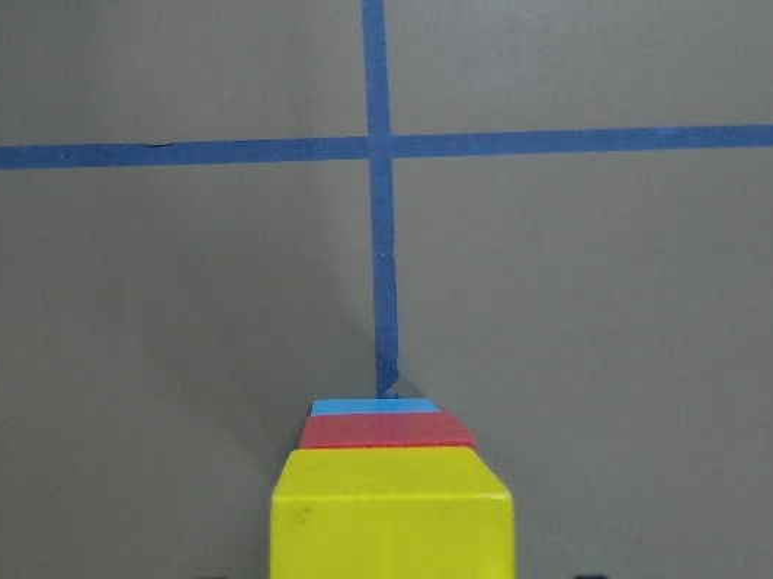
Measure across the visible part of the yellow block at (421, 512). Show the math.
Actual size ≈ 5.5 cm
Endpoints: (272, 512), (512, 512)
Size in the image = 512 − 272 = 240 px
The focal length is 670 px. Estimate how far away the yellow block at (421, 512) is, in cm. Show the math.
Depth = focal length × actual size / size in the image = 670 × 5.5 / 240 = 15.4 cm
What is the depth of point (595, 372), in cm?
29.8
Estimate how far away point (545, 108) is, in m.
0.309
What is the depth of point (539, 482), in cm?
29.3
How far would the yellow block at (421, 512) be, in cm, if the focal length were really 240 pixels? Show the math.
Depth = focal length × actual size / size in the image = 240 × 5.5 / 240 = 5.5 cm
